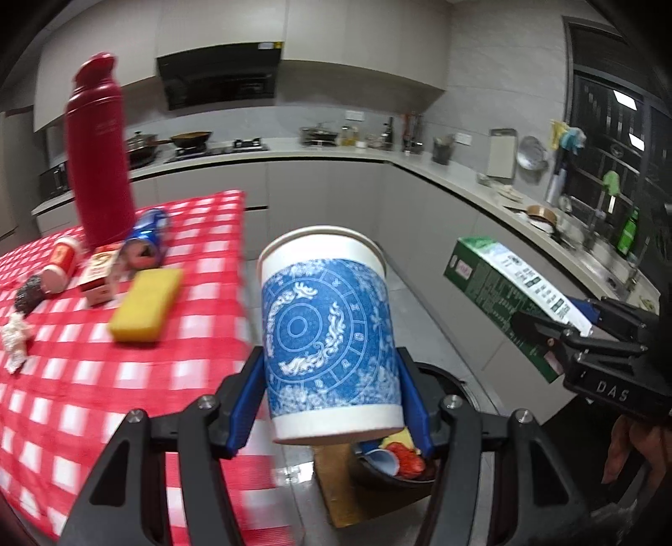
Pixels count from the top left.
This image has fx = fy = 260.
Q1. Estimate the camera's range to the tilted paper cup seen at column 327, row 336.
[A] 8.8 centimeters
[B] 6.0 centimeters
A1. A

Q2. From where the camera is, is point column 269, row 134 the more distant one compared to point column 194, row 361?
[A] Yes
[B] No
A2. A

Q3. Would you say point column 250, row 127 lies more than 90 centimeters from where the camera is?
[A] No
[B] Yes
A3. B

